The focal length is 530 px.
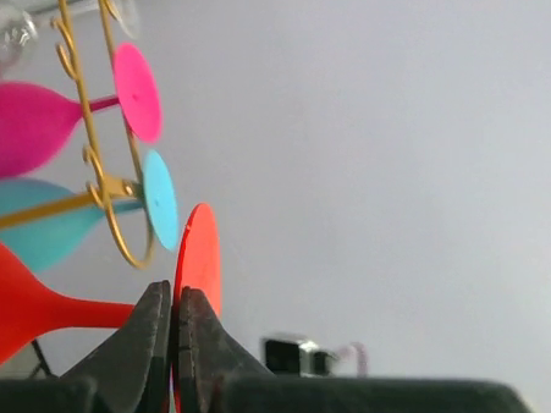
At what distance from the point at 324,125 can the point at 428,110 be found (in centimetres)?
15.2

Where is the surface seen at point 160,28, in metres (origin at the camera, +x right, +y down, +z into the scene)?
(-0.188, -0.289, 0.848)

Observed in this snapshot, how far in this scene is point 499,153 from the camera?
2.757ft

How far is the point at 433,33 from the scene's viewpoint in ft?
2.774

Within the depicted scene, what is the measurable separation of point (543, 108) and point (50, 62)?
76.3 centimetres

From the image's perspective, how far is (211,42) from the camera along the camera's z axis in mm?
847

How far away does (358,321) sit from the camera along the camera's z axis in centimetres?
83.3

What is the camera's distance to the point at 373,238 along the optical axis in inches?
32.95

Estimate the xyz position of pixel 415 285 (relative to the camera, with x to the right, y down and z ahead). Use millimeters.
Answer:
(205, 119, 835)

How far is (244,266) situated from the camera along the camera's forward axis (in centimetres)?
83.6

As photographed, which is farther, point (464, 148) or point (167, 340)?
point (464, 148)

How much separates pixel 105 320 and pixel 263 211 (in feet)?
2.282

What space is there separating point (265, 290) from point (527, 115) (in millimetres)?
457

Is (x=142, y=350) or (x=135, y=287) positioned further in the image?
(x=135, y=287)

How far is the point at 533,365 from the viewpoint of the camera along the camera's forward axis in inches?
32.68

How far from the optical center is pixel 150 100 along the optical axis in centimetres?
41.6

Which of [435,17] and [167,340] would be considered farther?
[435,17]

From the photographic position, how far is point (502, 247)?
0.836 meters

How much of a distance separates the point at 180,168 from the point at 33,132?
453 millimetres

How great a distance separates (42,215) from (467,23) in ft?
2.360

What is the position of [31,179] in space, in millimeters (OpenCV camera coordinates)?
(-190, -22, 387)
